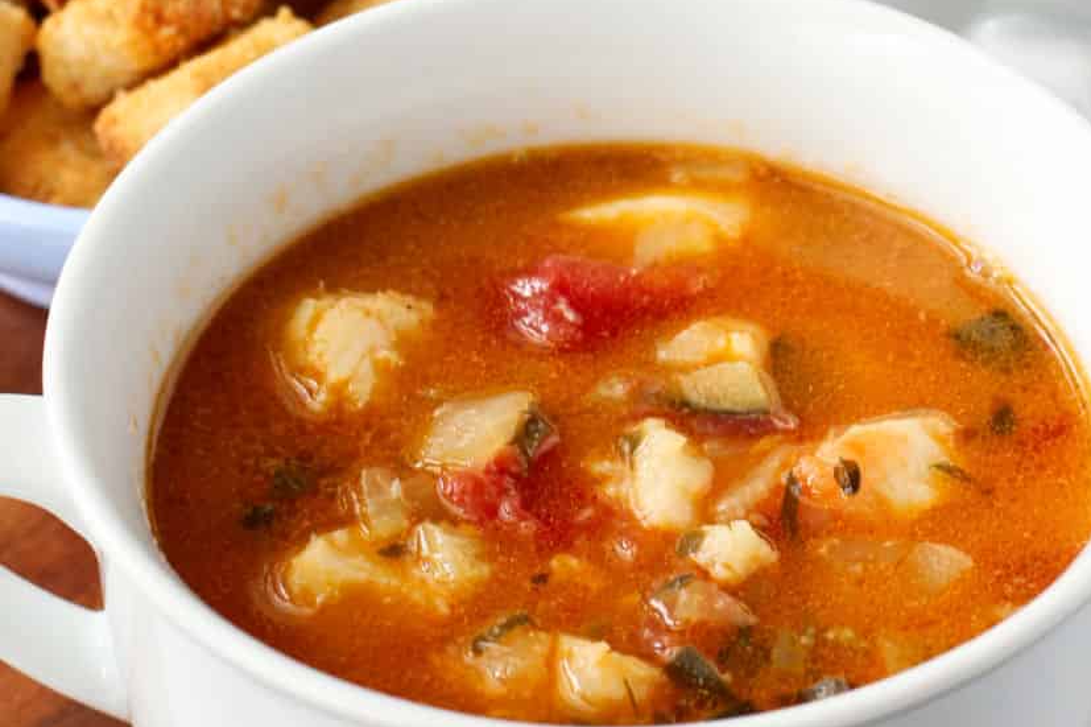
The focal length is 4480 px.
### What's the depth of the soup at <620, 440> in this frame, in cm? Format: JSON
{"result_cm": 46.1}

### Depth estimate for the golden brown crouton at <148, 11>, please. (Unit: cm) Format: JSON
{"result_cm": 52.9}

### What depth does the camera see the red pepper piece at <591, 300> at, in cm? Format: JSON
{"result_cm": 47.5}

